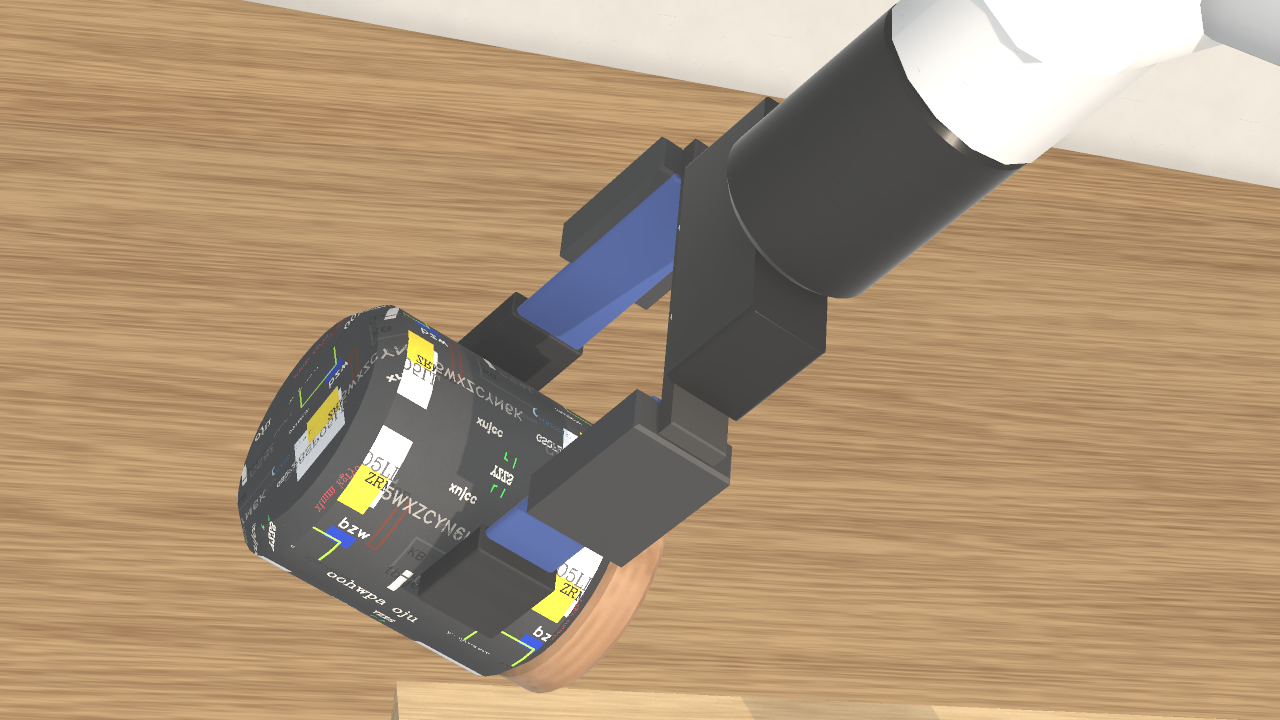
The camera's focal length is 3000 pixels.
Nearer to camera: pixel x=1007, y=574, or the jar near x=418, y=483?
the jar near x=418, y=483
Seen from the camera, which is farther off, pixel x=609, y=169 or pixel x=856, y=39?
pixel x=609, y=169
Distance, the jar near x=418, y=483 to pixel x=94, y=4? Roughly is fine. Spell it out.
three hundred twenty-one centimetres
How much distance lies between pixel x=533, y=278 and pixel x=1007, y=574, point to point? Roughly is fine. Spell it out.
seventy centimetres
